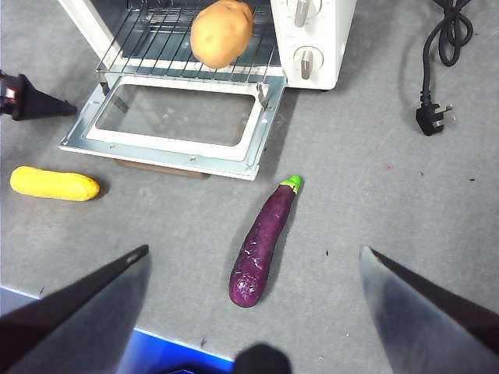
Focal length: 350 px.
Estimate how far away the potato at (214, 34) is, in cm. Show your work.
True span ≈ 7.2 cm
Edge pixels: (191, 34), (251, 34)
Span in pixels = 251 - 191 = 60 px
Distance from the camera = focal length * true span / span in pixels = 350 * 7.2 / 60 = 42.0 cm
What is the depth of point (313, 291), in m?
0.37
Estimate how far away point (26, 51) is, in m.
0.69
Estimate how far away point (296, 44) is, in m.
0.42
